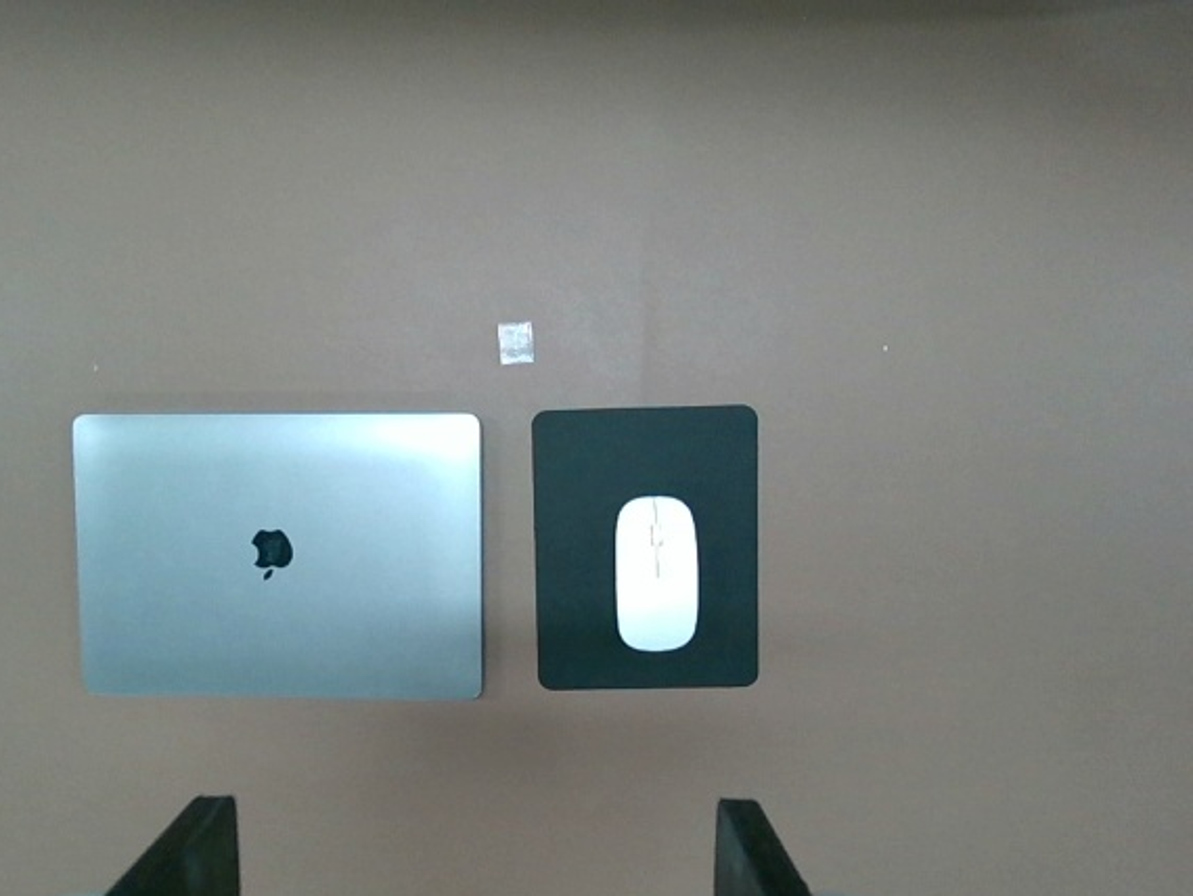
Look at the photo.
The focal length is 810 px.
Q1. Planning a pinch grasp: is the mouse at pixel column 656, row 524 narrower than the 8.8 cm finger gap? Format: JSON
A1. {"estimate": true}

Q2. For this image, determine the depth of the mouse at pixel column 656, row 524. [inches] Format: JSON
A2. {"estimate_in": 23.4}

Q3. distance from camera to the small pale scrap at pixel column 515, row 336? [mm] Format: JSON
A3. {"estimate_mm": 586}

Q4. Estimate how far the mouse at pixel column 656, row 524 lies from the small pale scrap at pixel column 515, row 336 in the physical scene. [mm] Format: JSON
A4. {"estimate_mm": 170}

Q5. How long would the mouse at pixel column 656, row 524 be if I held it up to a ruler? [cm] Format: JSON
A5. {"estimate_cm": 11.5}

